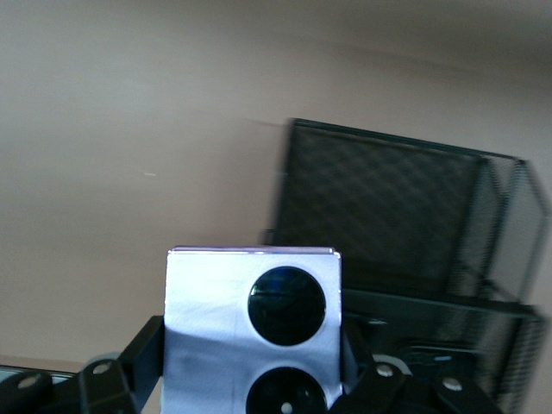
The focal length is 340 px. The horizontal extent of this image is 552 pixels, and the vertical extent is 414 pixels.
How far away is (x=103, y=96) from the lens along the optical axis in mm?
394

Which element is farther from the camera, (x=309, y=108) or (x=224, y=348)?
(x=309, y=108)

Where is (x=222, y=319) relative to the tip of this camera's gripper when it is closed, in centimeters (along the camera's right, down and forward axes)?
(-1.5, -0.9, -1.2)

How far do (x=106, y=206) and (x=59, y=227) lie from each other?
6.9cm

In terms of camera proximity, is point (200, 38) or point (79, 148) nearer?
point (200, 38)

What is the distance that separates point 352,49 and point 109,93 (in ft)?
0.948

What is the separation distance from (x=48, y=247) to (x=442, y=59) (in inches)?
21.25

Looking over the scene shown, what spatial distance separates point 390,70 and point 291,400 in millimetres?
365

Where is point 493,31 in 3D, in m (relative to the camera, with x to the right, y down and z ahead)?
(0.245, -0.201, 0.376)

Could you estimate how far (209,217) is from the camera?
42.1cm

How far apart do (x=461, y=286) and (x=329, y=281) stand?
13.55 inches

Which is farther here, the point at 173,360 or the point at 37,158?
the point at 37,158

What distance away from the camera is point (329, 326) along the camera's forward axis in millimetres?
149

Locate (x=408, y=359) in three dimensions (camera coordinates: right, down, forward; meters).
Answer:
(0.119, 0.137, 0.302)

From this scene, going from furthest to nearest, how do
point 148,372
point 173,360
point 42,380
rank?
point 173,360, point 148,372, point 42,380

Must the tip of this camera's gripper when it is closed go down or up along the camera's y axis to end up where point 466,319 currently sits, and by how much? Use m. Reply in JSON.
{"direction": "down", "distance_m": 0.040}

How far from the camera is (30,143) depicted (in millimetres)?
405

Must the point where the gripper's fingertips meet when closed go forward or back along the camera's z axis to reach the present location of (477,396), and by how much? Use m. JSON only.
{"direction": "back", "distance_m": 0.068}

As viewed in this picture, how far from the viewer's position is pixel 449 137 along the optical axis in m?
0.399

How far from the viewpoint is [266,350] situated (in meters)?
0.149

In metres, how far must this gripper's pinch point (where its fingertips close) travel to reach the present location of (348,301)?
0.144

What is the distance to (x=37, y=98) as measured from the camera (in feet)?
1.297

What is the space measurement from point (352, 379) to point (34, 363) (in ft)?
1.722

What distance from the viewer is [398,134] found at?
39.8 centimetres

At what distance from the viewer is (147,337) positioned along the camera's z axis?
0.132m

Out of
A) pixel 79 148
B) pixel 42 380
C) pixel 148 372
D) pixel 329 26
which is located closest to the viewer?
pixel 42 380

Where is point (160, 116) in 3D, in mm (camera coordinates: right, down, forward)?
(-140, -110, 398)
